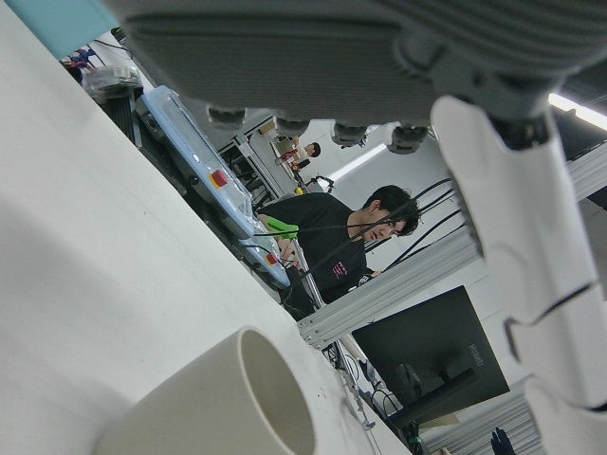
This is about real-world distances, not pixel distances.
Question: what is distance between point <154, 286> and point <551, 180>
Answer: roughly 383 mm

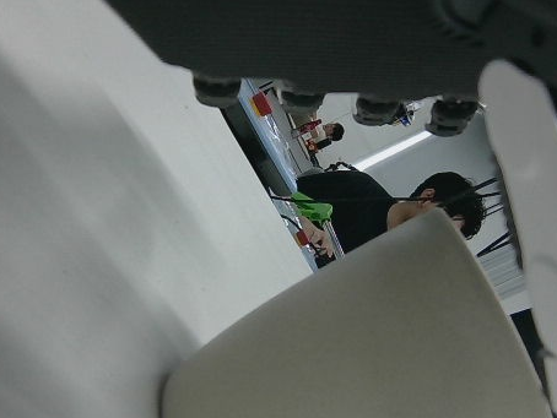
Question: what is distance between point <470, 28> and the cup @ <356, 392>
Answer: roughly 102 mm

